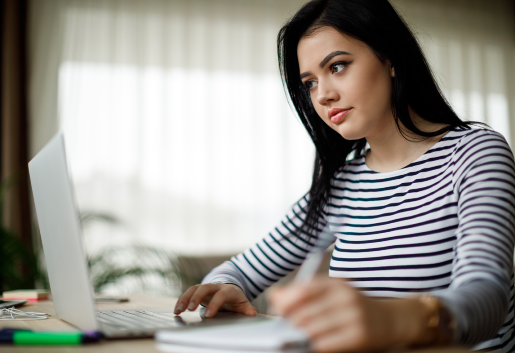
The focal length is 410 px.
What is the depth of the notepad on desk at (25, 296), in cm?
113.2
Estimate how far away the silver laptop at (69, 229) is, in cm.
59.0
